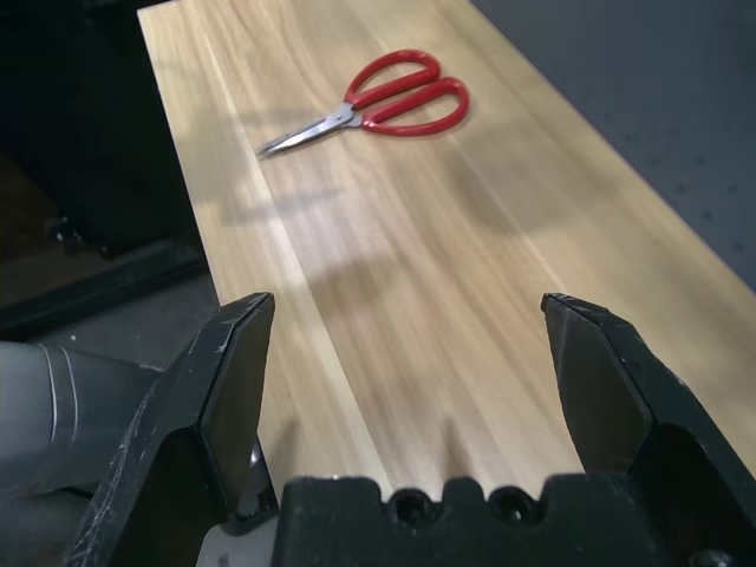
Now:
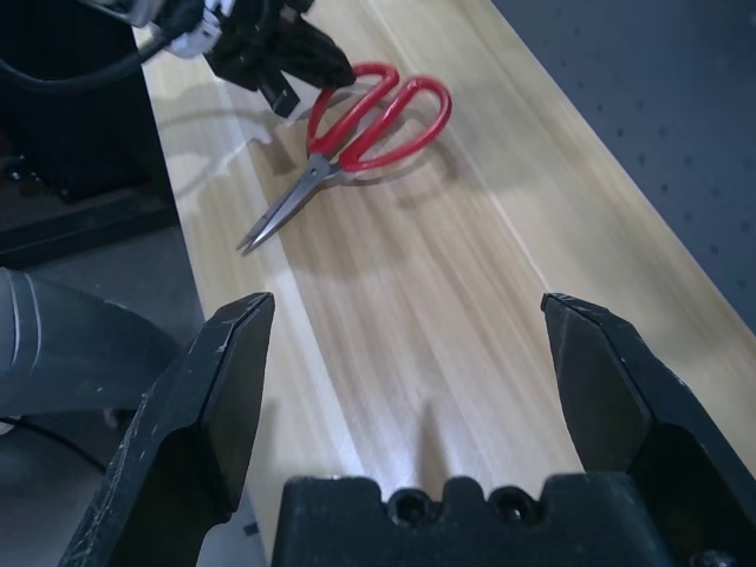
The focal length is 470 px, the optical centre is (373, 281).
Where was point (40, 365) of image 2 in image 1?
[79, 440]
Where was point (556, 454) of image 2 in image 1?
hidden
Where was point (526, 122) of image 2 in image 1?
[552, 158]
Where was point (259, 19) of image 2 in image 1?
moved
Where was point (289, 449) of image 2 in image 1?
hidden
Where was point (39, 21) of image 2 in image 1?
[76, 95]
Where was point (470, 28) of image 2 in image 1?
[486, 67]
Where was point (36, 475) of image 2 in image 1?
hidden
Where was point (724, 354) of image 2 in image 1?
out of view
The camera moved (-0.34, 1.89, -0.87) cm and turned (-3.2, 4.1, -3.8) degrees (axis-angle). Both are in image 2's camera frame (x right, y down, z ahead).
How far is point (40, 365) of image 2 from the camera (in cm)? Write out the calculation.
In image 1: (79, 440)
Lens distortion: small
Without the rotation = (79, 440) rotated by (3.2, -4.1, 3.8) degrees = (26, 397)
Shift in y = 397 - 365 = 32 px
Pixels from centre = 397 - 281 = 116 px
Depth = (focal length · move down - pixels from centre · move ahead) / shift = (470 · 1.89 - 116 · (-0.87)) / 32 = (888.3 - (-100.92)) / 32 = 989.22 / 32 = 30.9 cm
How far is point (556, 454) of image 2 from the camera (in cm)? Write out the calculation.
In image 1: hidden, so can't triangulate
Depth by eye ≈ 23.2 cm
